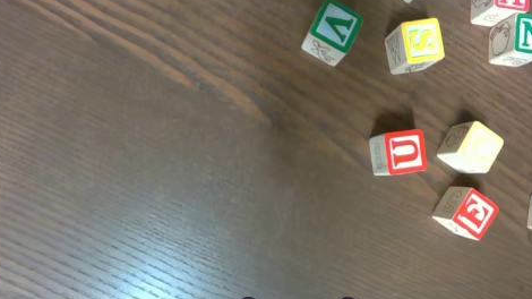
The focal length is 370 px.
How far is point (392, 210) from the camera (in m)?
0.30
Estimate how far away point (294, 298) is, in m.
0.29
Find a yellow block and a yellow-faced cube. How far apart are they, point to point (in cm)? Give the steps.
Yellow block: pixel (422, 31), depth ≈ 26.4 cm
Yellow-faced cube: pixel (473, 144), depth ≈ 27.2 cm
Gap across the image ≈ 9.0 cm
Depth gap = 27.2 - 26.4 = 0.8 cm
Distance = √(gap across the image² + depth gap²) = √(9.0² + 0.8²) = 9.0 cm
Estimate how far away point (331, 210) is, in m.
0.29
